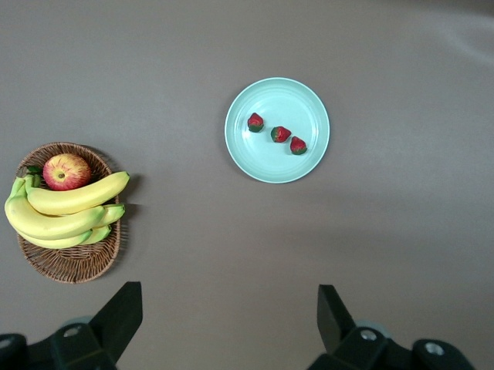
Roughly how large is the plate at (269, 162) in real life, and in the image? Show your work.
Actual size: about 19.9 cm
Edge pixels: (277, 77), (277, 183)
Size in the image = 183 - 77 = 106 px
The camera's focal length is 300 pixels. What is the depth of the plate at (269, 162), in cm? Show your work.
Depth = focal length * actual size / size in the image = 300 * 19.9 / 106 = 56.3 cm
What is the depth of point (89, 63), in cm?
57.6
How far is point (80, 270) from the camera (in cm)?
60.3
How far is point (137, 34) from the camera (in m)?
0.570
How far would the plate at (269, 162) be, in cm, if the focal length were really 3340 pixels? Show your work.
Depth = focal length * actual size / size in the image = 3340 * 19.9 / 106 = 627.0 cm
